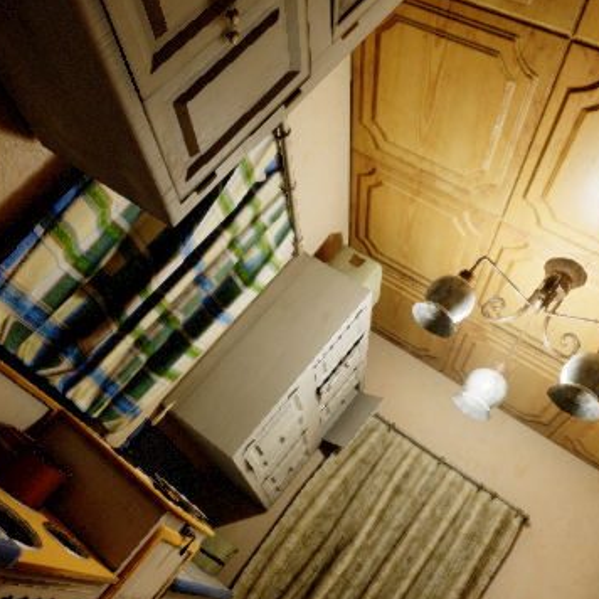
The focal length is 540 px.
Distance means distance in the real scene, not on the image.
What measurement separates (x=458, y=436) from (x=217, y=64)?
320 centimetres

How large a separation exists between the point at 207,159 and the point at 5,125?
53cm

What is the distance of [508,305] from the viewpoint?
9.72 feet

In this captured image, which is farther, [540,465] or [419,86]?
[540,465]

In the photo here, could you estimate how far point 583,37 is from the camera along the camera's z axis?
6.10ft

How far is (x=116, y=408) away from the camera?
7.09ft

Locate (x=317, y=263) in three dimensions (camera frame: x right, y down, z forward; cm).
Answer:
(9, -17, 295)

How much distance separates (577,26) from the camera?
1847 millimetres

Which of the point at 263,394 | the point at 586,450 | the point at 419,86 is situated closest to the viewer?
the point at 419,86

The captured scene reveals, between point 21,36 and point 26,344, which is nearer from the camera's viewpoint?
point 21,36

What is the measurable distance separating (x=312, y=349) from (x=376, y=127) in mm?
1079

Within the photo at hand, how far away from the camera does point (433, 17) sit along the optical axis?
84.3 inches

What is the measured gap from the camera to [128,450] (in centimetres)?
216

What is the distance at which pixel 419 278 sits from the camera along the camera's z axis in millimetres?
3320

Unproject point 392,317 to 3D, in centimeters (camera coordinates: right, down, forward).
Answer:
(65, 15, 386)

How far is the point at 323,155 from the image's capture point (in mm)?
2730

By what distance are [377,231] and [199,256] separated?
1.42m

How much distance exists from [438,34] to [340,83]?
493mm

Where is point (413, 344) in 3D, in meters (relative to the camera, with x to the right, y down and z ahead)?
(0.82, 0.35, 3.95)

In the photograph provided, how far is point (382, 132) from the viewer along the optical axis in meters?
2.69

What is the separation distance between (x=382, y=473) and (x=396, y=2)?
271cm

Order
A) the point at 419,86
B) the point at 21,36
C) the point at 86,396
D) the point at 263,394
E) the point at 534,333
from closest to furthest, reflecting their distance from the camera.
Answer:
the point at 21,36
the point at 86,396
the point at 419,86
the point at 263,394
the point at 534,333

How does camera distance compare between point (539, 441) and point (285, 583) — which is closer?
point (285, 583)
